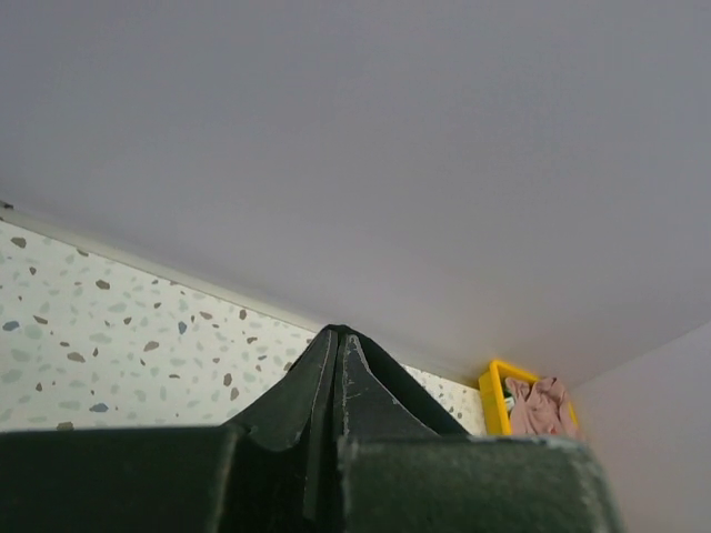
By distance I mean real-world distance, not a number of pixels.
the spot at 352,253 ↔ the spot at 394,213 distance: 10.1 cm
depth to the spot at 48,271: 57.8 cm
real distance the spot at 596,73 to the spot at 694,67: 10.6 cm
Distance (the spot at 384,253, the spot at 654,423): 65.2 cm
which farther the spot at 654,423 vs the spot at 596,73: the spot at 654,423
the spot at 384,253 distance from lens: 68.1 cm
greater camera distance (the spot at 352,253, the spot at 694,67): the spot at 352,253
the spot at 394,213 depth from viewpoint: 62.2 cm
